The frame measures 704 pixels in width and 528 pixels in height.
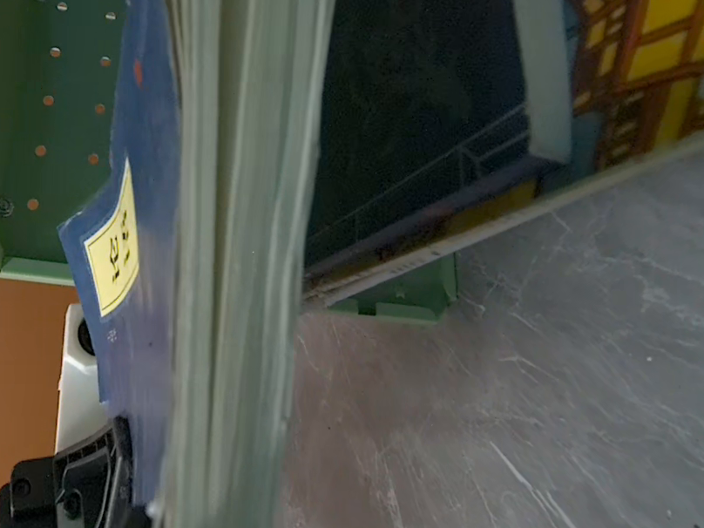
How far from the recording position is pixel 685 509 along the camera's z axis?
0.265 m

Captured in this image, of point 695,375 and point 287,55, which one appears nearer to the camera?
point 287,55

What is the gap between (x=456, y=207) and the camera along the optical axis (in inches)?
5.95

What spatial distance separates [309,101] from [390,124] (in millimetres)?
89

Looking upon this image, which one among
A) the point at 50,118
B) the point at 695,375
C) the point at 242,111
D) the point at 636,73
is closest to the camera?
the point at 242,111

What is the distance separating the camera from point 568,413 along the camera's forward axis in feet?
1.028

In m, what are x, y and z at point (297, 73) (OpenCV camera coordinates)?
(-0.008, -0.025, 0.080)

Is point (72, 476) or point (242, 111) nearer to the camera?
point (242, 111)

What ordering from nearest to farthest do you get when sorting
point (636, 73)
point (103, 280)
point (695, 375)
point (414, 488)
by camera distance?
1. point (636, 73)
2. point (103, 280)
3. point (695, 375)
4. point (414, 488)

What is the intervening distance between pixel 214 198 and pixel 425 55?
9.5cm

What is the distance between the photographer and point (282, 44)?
0.078m

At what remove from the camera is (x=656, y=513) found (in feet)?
0.897

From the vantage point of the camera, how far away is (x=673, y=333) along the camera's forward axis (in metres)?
0.271

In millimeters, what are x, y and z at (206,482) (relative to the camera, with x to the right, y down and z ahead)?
(-20, 27, 78)

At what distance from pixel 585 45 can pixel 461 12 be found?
0.031m

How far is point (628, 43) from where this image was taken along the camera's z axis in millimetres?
115

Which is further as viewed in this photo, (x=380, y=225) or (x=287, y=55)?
(x=380, y=225)

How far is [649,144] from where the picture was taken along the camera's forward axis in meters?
0.111

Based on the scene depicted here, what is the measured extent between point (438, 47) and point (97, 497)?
20.5 cm

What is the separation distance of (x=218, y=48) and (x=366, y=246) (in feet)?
0.365

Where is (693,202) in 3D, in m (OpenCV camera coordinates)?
(0.125, -0.024, 0.267)

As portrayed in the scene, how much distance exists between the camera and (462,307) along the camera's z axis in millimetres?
386
